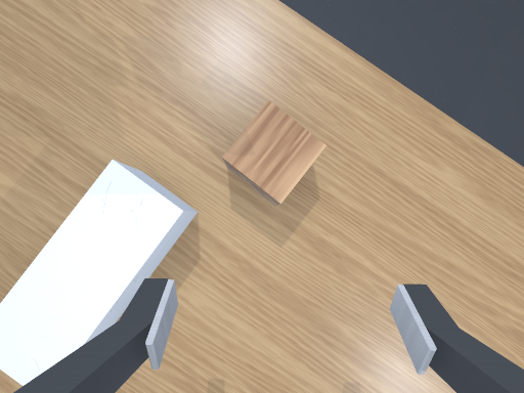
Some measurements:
lateral and vertical TCP move to the cube located at [272, 154]: Left 0.2 centimeters; up 1.2 centimeters
TCP approach distance the block located at [89, 269]: 5.4 centimeters
TCP approach offset of the cube located at [272, 154]: 10.0 centimeters
the block located at [89, 269] offset from gripper (L/R): Left 10.7 centimeters
fingertip-to-pixel [171, 18] displacement: Left 7.9 centimeters; up 8.4 centimeters; forward 19.8 centimeters
distance from fingertips to pixel [299, 391]: 16.0 centimeters
